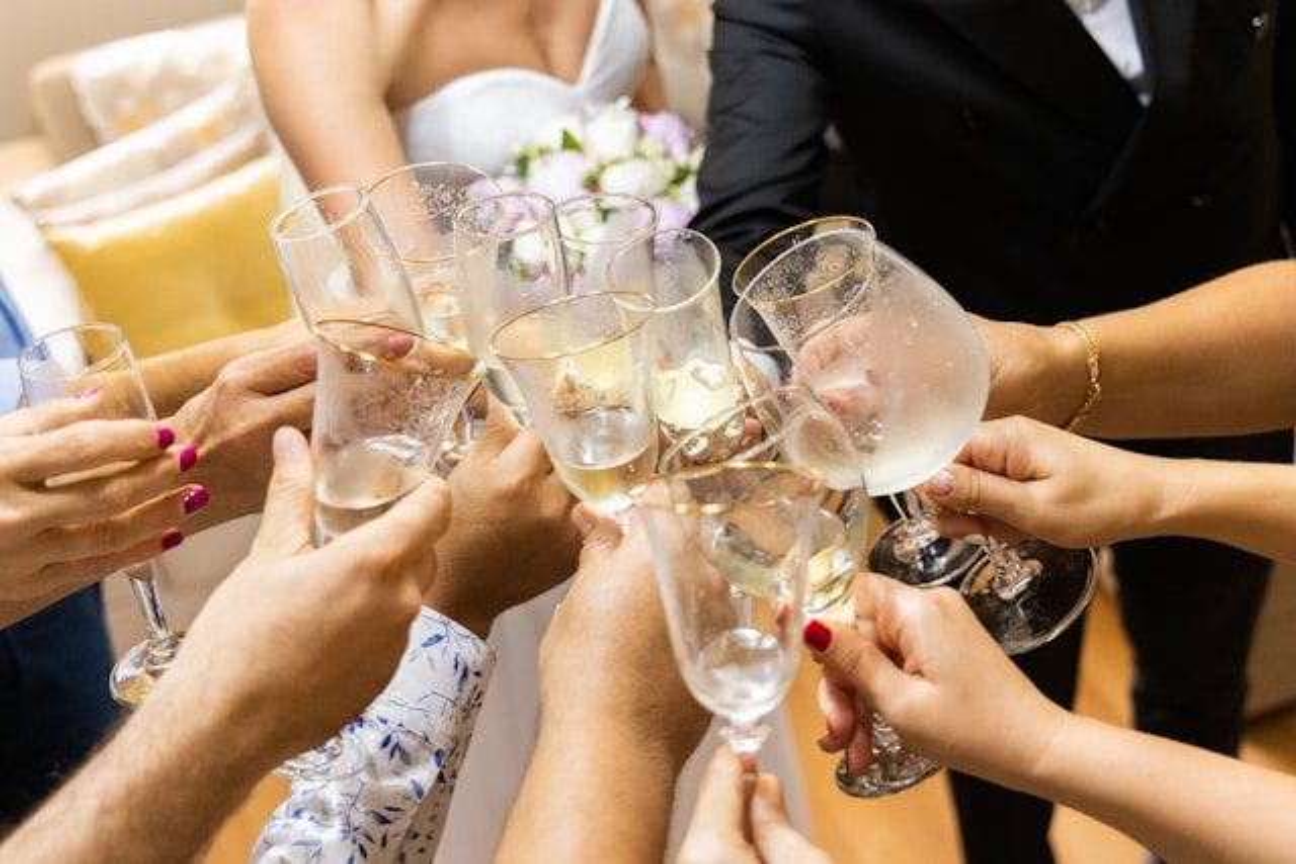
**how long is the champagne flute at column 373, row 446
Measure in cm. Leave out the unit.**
20.0

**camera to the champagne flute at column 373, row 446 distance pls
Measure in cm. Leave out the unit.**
88.3

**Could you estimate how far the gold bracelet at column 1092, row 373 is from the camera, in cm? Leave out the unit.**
112.3

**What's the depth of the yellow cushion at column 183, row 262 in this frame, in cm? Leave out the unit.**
206.1

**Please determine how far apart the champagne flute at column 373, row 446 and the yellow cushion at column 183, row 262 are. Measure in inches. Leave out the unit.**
49.0

